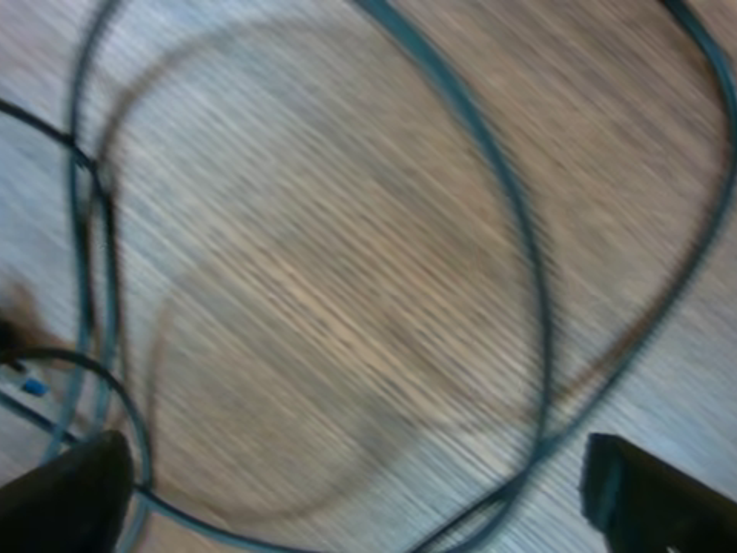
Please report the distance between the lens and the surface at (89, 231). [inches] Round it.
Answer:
7
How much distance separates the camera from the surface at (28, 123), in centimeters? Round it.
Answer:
16
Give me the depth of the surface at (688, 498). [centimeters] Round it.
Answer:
7
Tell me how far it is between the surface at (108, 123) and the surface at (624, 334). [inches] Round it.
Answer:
7
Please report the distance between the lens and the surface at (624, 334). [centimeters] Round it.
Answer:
14
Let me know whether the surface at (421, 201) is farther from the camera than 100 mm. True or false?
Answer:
true
